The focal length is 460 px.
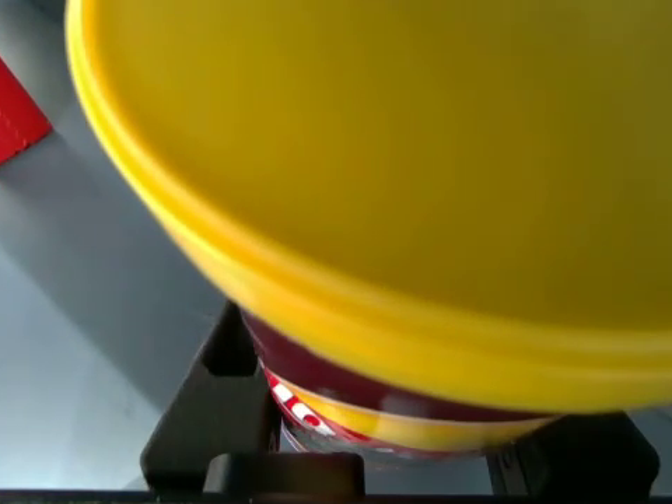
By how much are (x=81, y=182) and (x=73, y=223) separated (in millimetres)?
39

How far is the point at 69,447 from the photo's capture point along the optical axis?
0.832 feet

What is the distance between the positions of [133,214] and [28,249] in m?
0.08

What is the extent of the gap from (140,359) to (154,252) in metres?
0.08

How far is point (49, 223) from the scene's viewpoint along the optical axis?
34.2 cm

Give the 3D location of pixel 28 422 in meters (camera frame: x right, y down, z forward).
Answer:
(-0.177, 0.098, 0.262)

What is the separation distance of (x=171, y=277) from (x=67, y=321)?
7.0 centimetres

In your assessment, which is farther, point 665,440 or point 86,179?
point 86,179

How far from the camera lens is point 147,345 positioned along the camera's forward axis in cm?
28.6

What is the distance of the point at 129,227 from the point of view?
339 mm

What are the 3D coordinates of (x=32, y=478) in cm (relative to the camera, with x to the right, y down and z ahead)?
(-16.3, 12.2, 24.5)

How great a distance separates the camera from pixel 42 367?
0.28 m

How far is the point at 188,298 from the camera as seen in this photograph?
303 mm

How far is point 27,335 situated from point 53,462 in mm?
88

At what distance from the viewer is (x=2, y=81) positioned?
26.5cm

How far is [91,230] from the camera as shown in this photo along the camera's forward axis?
338 mm

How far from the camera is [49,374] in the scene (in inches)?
10.94

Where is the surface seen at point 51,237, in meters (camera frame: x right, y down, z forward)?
(-0.210, -0.011, 0.336)

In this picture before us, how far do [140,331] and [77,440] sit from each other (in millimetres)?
69
